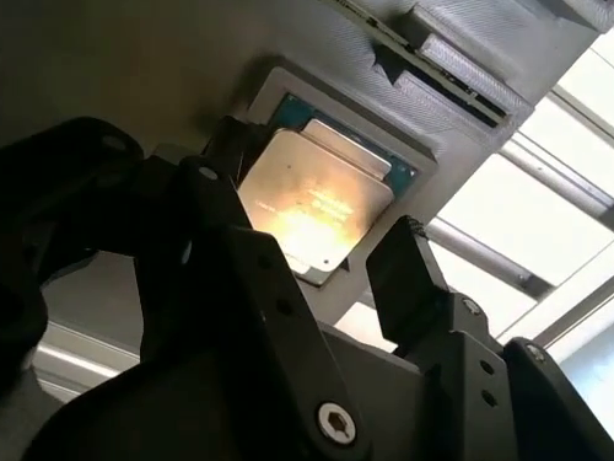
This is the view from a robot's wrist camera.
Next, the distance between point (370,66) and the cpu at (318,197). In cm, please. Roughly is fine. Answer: 4 cm
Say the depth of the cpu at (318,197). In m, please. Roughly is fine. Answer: 0.15 m
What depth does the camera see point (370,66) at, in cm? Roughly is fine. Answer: 14 cm
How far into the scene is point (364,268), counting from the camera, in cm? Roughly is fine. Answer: 17 cm
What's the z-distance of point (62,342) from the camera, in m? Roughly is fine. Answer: 0.21 m
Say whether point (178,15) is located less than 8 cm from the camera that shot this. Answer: No
